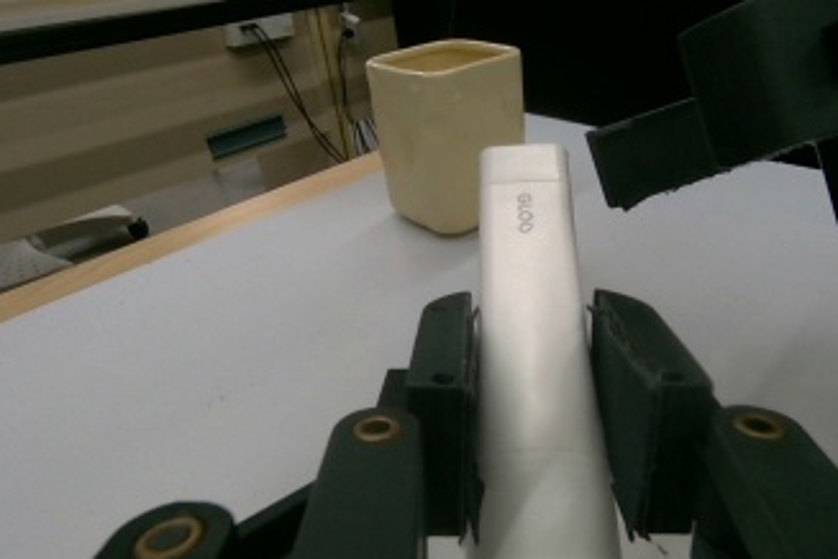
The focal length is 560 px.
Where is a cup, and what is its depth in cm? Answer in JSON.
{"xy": [444, 132], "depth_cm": 33.4}
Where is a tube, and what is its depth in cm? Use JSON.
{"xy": [526, 257], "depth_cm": 9.6}
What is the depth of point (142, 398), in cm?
27.5
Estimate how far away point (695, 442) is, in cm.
6.7
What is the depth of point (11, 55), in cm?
81.3
